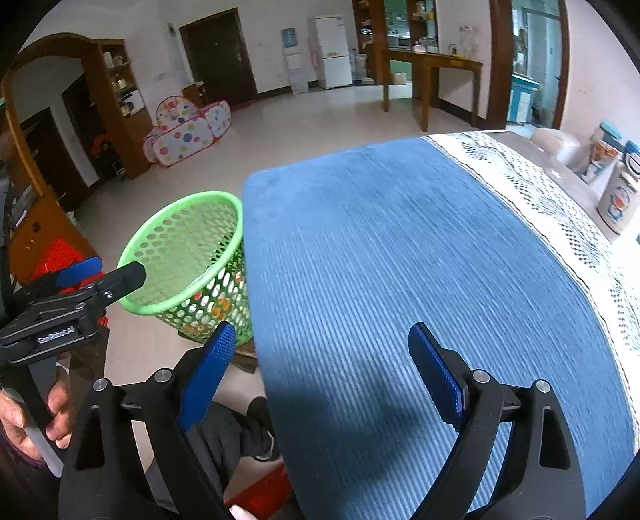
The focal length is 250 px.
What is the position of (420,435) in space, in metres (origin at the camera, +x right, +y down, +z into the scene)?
(0.069, 0.127, 0.131)

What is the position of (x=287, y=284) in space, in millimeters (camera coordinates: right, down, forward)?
(-35, 26, 236)

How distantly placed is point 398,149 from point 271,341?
0.354 meters

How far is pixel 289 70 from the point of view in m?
3.393

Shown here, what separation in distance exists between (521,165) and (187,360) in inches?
20.52

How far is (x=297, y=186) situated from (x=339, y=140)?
6.298 feet

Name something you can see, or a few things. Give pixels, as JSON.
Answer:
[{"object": "cartoon-printed jars", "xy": [618, 200]}]

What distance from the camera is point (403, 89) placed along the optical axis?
3.170m

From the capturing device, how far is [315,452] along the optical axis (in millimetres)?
135

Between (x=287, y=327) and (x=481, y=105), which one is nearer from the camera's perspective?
(x=287, y=327)

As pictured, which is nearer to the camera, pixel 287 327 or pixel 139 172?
pixel 287 327

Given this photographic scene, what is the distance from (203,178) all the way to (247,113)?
1996 mm

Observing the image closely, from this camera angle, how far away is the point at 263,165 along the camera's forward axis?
1.873m

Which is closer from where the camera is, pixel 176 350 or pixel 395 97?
pixel 176 350

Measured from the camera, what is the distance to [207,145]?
8.082 feet

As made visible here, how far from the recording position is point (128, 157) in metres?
2.258

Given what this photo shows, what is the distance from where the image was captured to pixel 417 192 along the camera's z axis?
29.9 centimetres

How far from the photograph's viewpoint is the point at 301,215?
11.68 inches
